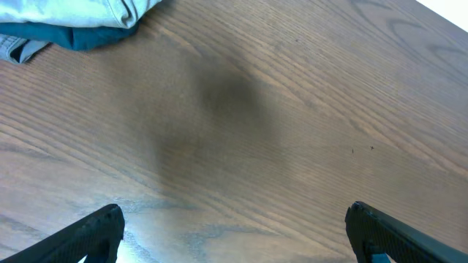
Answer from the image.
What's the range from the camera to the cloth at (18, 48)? 24.4 cm.
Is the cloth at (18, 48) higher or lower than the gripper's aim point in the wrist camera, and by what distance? 4.3 cm up.
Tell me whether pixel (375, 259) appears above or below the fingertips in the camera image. Below.
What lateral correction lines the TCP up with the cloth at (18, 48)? 22.4 cm left.
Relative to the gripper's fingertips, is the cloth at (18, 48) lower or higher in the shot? Higher.
